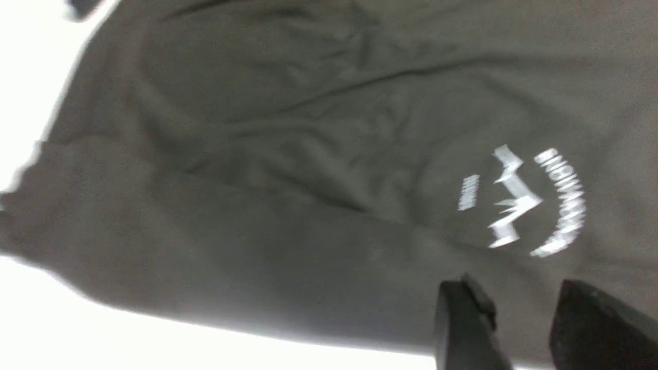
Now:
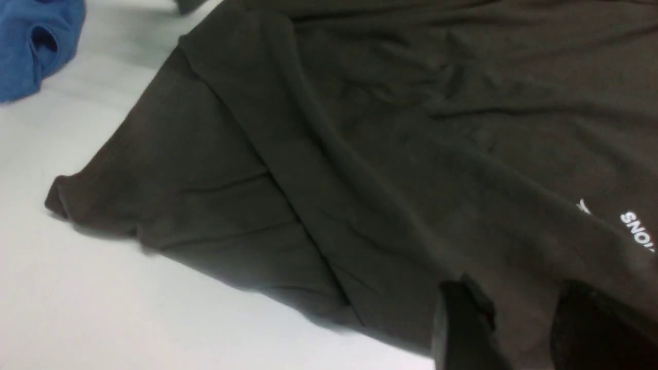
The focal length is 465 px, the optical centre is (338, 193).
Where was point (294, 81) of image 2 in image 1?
[204, 72]
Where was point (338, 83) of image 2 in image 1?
[249, 67]
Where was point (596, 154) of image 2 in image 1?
[505, 101]
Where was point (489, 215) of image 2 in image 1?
[413, 177]
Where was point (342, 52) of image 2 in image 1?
[248, 35]
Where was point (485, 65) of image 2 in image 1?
[391, 28]
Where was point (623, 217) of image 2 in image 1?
[537, 157]
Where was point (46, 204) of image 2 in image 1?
out of view
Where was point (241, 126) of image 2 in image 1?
[155, 127]
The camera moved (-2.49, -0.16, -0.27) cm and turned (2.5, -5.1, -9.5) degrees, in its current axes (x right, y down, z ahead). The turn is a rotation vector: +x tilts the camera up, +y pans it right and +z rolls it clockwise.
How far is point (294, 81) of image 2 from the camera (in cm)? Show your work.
In image 1: (204, 72)
Lens distortion: small
With the camera's turn undone = (204, 72) rotated by (-2.5, 5.1, 9.5) degrees = (268, 79)
Disparity in x = 268 - 294 = -26 px
Pixels from centre = 268 - 338 = -70 px
Depth = (focal length * move right - pixels from centre * move ahead) / disparity = (465 * (-2.49) - (-70) * (-0.27)) / (-26) = (-1157.85 - 18.9) / (-26) = -1176.75 / (-26) = 45.3 cm
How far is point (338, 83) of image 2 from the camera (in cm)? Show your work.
In image 1: (249, 67)
Lens distortion: small
With the camera's turn undone = (249, 67) rotated by (-2.5, 5.1, 9.5) degrees = (312, 80)
Disparity in x = 312 - 338 = -26 px
Pixels from centre = 312 - 338 = -26 px
Depth = (focal length * move right - pixels from centre * move ahead) / disparity = (465 * (-2.49) - (-26) * (-0.27)) / (-26) = (-1157.85 - 7.02) / (-26) = -1164.87 / (-26) = 44.8 cm
